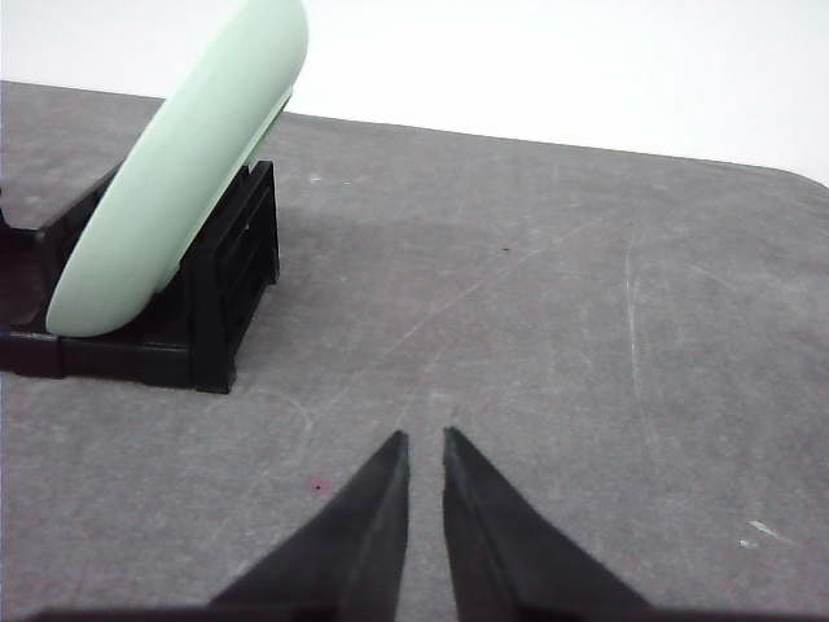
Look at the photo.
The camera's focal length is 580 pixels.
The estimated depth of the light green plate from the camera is 218mm.
